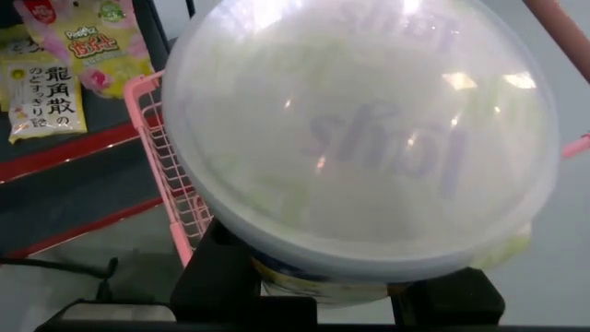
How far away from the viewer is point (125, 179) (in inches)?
38.20

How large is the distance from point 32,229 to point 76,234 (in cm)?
11.3

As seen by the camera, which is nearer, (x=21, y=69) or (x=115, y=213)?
(x=21, y=69)

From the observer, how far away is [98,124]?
0.635 m

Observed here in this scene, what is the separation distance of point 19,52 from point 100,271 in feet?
2.193

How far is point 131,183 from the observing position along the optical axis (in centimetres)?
97.0

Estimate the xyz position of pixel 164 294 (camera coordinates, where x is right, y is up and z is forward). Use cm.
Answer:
(-42.0, -42.5, 98.5)

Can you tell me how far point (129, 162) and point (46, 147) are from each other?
379 millimetres

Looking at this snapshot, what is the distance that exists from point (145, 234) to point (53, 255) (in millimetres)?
271

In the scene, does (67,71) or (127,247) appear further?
(127,247)

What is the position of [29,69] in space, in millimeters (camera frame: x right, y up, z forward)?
(-540, 194, 621)

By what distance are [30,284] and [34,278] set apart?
1.9 cm

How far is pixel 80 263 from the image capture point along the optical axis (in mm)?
962

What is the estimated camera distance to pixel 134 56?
1.923 ft

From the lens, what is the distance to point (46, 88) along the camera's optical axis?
61.5 centimetres

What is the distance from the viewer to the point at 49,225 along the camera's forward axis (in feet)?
2.991

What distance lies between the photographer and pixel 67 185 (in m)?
0.941

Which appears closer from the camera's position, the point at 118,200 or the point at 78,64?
the point at 78,64

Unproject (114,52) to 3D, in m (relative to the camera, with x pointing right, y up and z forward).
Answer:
(-0.333, 0.210, 0.564)

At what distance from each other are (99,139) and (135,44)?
22.0 centimetres

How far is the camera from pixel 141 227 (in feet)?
3.313

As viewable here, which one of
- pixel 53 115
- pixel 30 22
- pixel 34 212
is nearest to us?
pixel 30 22

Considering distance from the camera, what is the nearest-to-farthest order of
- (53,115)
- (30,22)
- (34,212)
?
(30,22) < (53,115) < (34,212)
